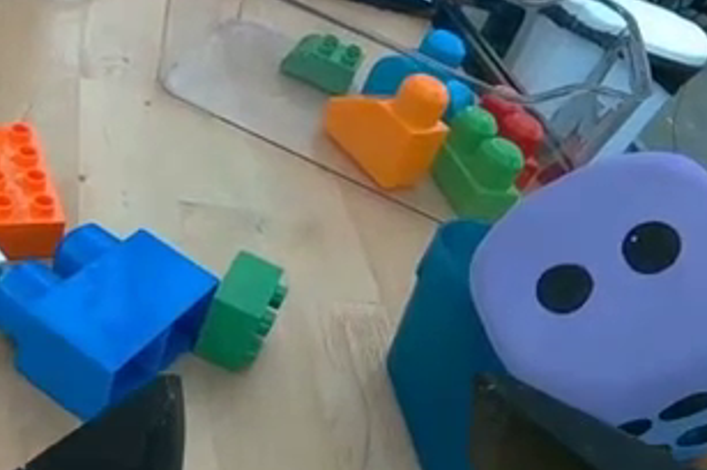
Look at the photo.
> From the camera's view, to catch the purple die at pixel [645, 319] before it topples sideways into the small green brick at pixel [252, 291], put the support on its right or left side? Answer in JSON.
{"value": "left"}
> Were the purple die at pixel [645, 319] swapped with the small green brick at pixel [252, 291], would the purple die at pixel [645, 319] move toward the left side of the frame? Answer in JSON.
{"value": "yes"}
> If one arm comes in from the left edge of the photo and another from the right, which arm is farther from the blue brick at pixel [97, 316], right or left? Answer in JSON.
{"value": "right"}
